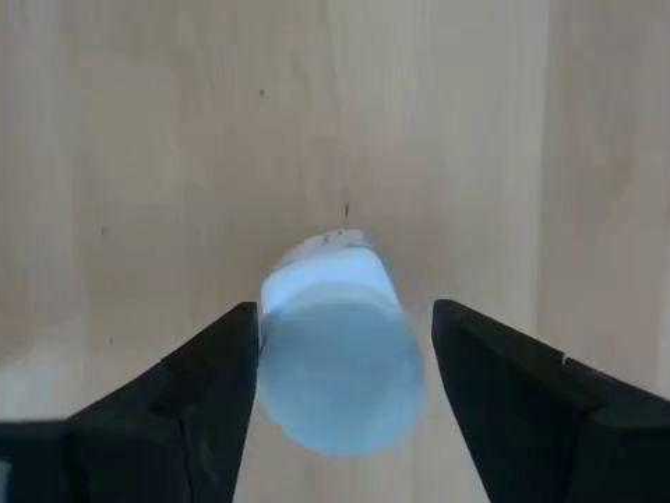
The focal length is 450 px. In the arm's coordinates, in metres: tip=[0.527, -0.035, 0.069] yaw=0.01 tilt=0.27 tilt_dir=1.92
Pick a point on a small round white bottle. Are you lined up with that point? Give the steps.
Small round white bottle: at (338, 348)
Going straight down, the gripper lands at: (346, 326)
Offset right in the image ≈ -0.002 m
Offset up in the image ≈ -0.003 m
Image right, in the arm's axes = (cos(yaw), sin(yaw)) = (cos(0.01), sin(0.01)) = (1.000, 0.010)
Image up, in the arm's axes = (-sin(yaw), cos(yaw)) = (-0.010, 1.000)
Move = offset right * image right + offset up * image up = -0.002 * (1.000, 0.010) + (-0.003) * (-0.010, 1.000) = (-0.002, -0.003) m
New position = tip + move = (0.527, -0.035) + (-0.002, -0.003) = (0.525, -0.038) m
Distance to move = sqrt((-0.002)^2 + (-0.003)^2) = 0.004 m
Lined up (within 0.02 m)? 0.004 < 0.02, so yes
